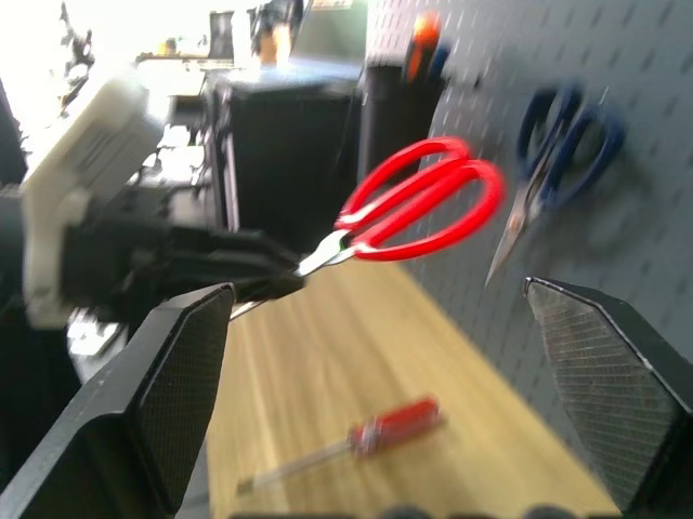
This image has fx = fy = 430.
Along the camera's viewing axis, the spot at pixel (573, 172) is 0.295 m out.
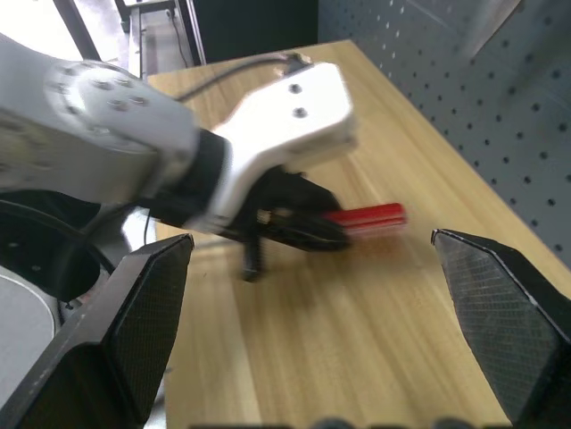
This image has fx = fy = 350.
Along the camera's viewing axis, the spot at pixel (122, 103) is 0.157 m out.
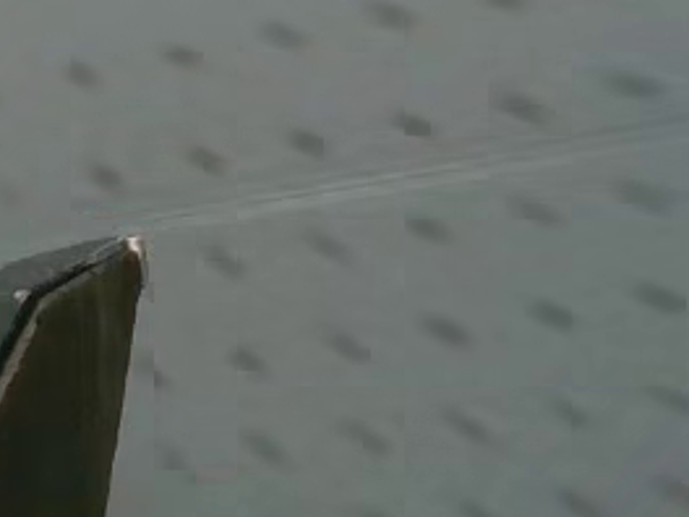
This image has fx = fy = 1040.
Along the camera's viewing axis, the spot at pixel (591, 105) is 0.221 m out.
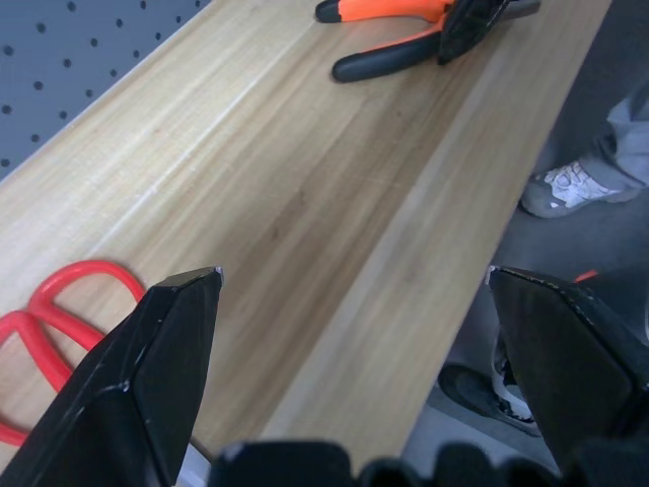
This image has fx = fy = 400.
Along the camera's viewing axis, the spot at pixel (632, 158) is 0.863 m out.
